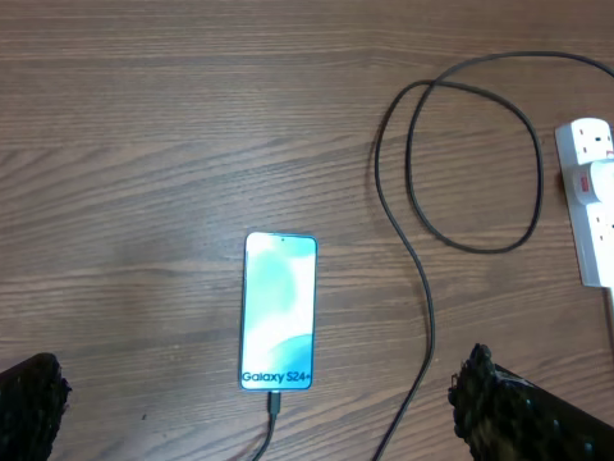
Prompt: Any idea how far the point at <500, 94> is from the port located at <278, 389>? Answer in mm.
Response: 445 millimetres

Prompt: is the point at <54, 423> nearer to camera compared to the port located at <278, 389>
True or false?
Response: true

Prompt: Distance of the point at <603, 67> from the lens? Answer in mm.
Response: 583 millimetres

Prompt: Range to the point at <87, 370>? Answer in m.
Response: 0.374 metres

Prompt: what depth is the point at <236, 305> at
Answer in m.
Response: 0.421 metres

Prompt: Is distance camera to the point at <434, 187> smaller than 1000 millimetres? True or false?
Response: true

